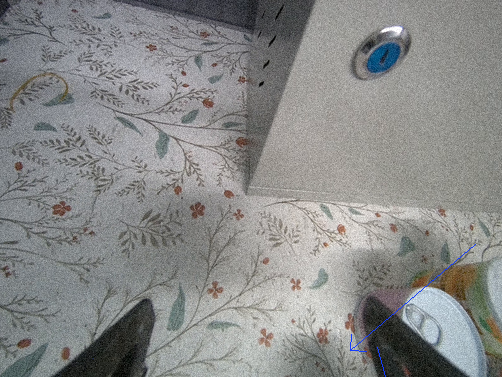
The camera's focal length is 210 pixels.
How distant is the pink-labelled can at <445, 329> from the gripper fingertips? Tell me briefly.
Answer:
18 cm, roughly.
